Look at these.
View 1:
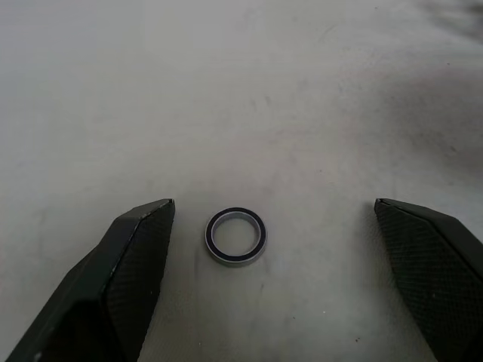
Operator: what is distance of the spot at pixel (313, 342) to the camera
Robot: ~8.2 centimeters
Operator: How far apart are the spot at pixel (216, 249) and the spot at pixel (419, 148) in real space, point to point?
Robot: ~9.4 centimeters
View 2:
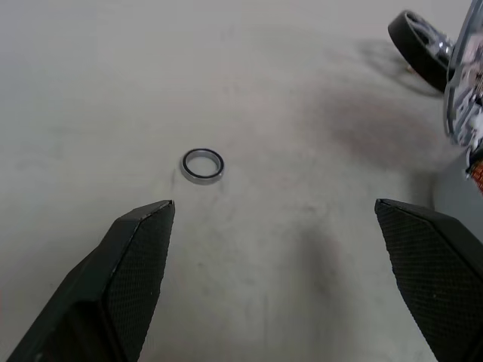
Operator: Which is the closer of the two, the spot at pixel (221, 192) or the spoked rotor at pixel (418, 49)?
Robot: The spot at pixel (221, 192)
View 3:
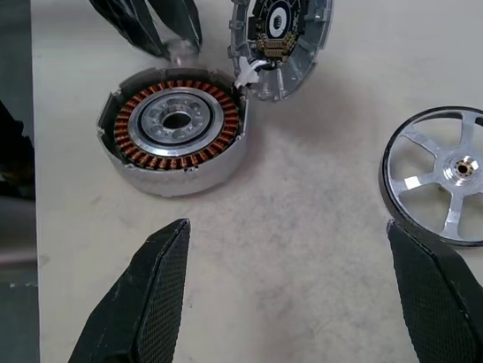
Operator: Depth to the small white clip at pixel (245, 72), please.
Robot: ~20.7 centimeters
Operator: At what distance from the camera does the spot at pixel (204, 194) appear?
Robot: ~20.1 centimeters
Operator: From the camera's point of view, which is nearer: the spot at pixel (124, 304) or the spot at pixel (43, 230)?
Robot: The spot at pixel (124, 304)
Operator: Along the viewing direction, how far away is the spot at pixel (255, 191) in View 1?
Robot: ~11.1 centimeters
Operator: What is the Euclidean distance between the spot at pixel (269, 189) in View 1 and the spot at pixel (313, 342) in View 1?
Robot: ~5.2 centimeters
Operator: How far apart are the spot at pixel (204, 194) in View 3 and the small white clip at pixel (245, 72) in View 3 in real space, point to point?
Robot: ~7.6 centimeters
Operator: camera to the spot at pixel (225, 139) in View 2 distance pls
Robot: ~15.4 centimeters
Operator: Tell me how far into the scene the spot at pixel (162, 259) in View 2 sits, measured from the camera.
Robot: ~9.4 centimeters
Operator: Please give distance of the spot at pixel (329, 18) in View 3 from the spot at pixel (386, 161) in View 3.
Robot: ~8.3 centimeters
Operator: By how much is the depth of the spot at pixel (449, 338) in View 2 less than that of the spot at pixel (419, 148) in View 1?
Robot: 5.8 centimeters
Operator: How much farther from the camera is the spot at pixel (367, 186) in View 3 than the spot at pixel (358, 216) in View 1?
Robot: 9.6 centimeters
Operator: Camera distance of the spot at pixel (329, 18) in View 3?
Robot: ~16.2 centimeters
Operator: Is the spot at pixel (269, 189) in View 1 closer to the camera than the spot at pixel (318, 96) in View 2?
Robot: Yes
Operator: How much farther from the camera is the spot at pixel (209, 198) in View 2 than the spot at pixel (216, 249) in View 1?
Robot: 3.5 centimeters
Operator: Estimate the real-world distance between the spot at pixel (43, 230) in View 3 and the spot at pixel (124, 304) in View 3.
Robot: ~14.8 centimeters
